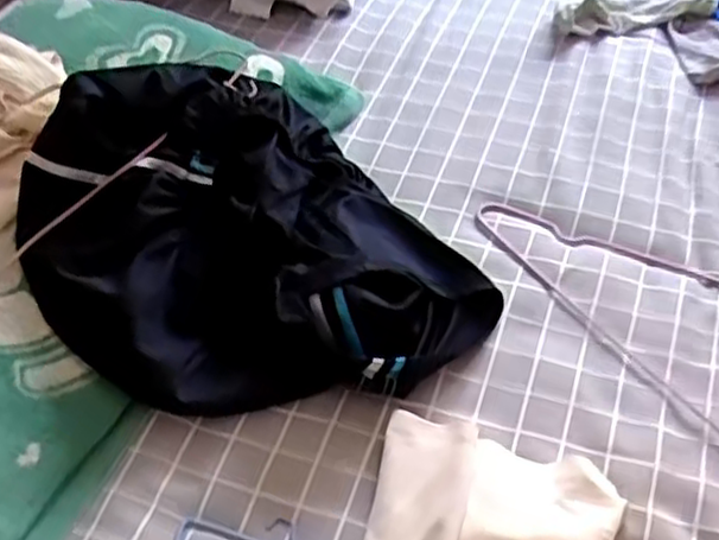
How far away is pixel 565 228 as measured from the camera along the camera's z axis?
2.560 ft

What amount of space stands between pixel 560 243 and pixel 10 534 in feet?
1.696

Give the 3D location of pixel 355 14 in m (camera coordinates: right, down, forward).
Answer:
(-0.005, -0.307, 0.987)

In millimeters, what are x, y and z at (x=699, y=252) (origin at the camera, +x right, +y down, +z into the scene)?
(315, -17, 769)

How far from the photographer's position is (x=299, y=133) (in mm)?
820

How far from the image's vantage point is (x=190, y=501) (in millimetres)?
622

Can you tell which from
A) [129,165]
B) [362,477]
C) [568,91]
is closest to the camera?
[362,477]

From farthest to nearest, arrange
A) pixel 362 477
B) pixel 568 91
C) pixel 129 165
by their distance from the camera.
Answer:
1. pixel 568 91
2. pixel 129 165
3. pixel 362 477

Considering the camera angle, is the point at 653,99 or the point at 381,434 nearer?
the point at 381,434

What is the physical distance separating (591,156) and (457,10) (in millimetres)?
294

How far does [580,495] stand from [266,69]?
50.6 cm

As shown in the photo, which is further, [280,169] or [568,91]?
[568,91]

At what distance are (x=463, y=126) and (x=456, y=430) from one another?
0.369m

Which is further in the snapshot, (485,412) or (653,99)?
(653,99)

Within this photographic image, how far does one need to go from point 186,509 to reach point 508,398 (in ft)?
0.863

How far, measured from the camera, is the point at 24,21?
840 millimetres

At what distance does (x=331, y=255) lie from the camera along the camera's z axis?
68.2 centimetres

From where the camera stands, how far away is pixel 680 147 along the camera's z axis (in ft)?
2.796

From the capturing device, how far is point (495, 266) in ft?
2.433

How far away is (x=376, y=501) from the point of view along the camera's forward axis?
595 millimetres

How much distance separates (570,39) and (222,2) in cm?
42.9

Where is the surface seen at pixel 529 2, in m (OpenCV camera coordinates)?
(0.211, -0.332, 1.022)

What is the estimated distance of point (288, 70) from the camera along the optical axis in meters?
0.855
